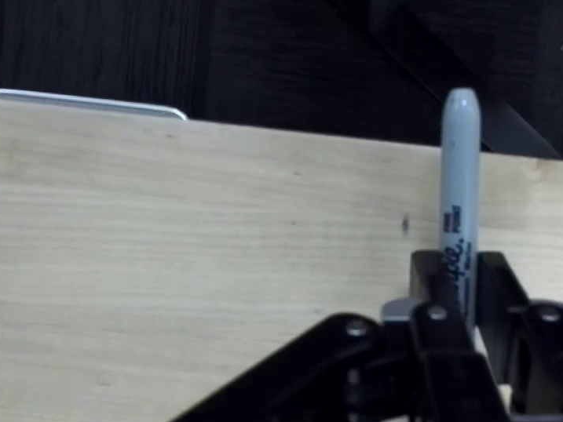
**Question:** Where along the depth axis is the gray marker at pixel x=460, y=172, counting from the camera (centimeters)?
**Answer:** 16.2 centimeters or so.

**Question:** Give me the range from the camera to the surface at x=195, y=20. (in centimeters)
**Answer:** About 106.9 centimeters.

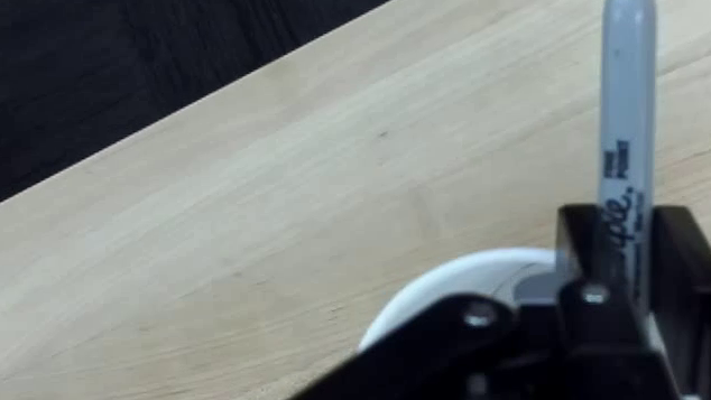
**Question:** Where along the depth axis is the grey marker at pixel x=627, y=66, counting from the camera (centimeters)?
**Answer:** 16.0 centimeters or so.

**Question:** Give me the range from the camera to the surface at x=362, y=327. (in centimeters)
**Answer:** About 30.7 centimeters.

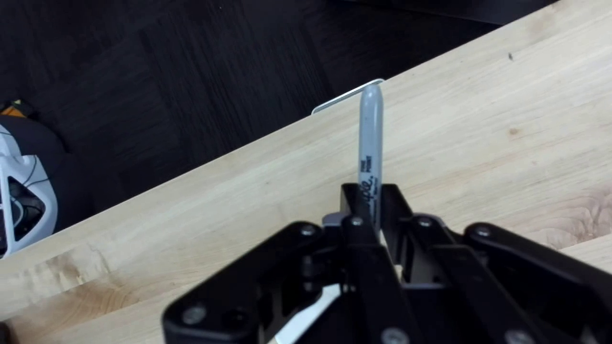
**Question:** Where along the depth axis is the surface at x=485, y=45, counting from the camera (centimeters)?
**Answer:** 30.1 centimeters or so.

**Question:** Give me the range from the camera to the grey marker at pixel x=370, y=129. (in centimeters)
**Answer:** About 16.7 centimeters.

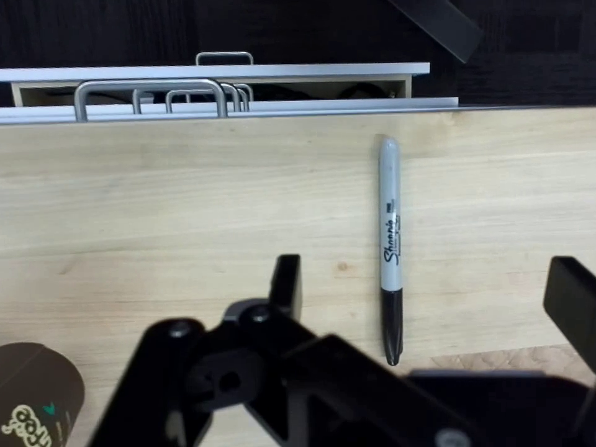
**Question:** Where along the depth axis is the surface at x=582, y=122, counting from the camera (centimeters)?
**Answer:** 24.9 centimeters or so.

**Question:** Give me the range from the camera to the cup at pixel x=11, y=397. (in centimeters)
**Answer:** About 21.8 centimeters.

